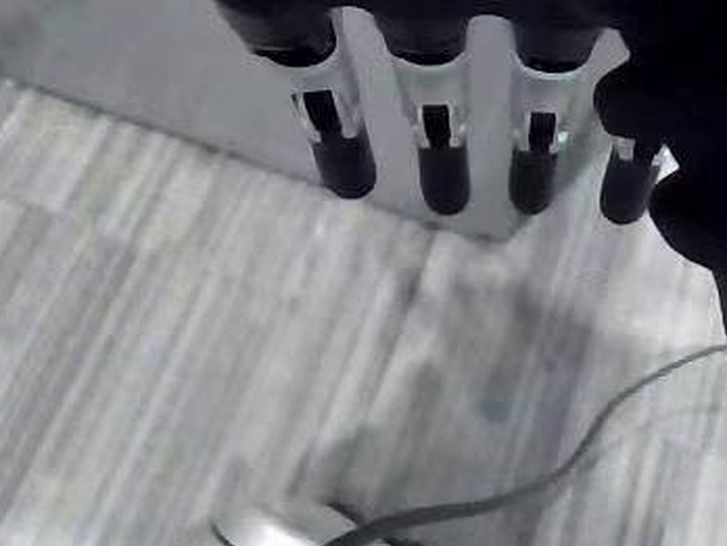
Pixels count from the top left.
Q1. What is the distance between the camera and the surface at [657, 417]?
A1. 62.1 cm

Q2. Estimate how far from the lens the surface at [552, 279] is.
A2. 66.0 cm

Q3. please estimate depth for the surface at [120, 501]
A3. 62.5 cm

